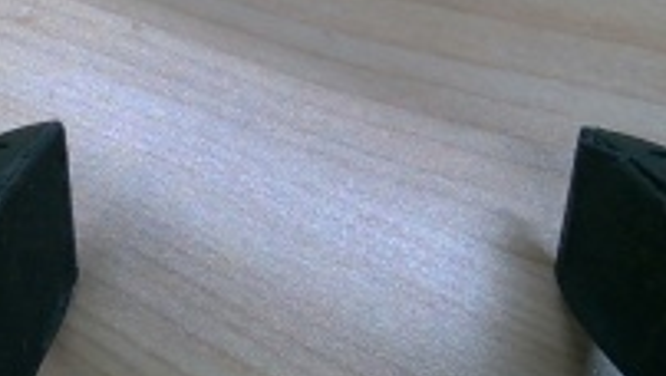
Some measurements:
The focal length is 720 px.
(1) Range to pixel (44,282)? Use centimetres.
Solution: roughly 7.8 centimetres
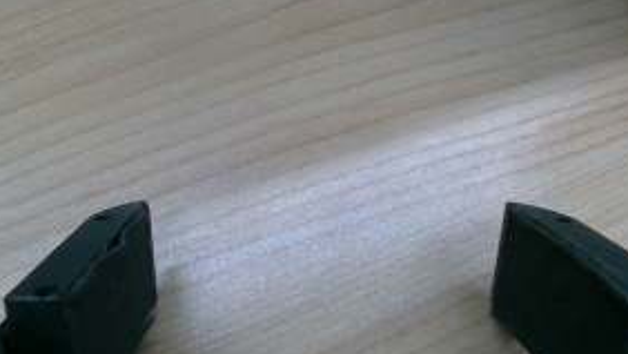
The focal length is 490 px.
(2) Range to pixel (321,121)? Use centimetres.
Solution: roughly 13.0 centimetres
